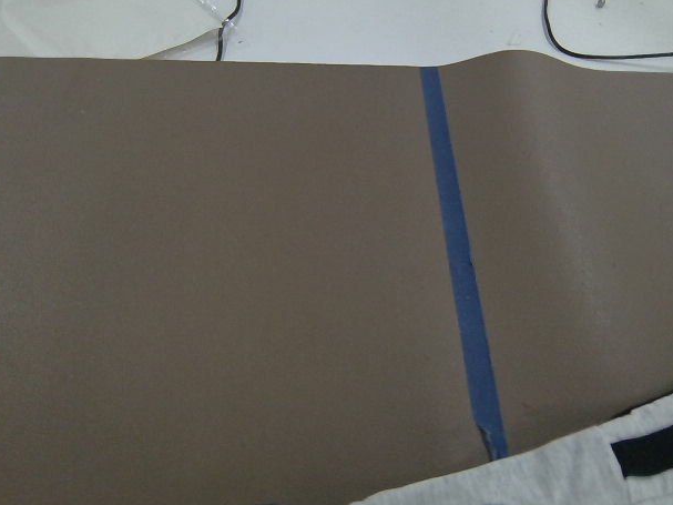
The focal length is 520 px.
Relative to the camera, point (248, 17) sits at a depth of 19.4 inches.
From the lens, point (345, 382) is about 7.4 inches away.
Looking through the camera, point (436, 205) is about 9.3 inches away.
Comparing point (246, 76) with point (575, 312), the object at greater depth is point (246, 76).
From point (436, 205) to point (167, 412) it is 5.6 inches.
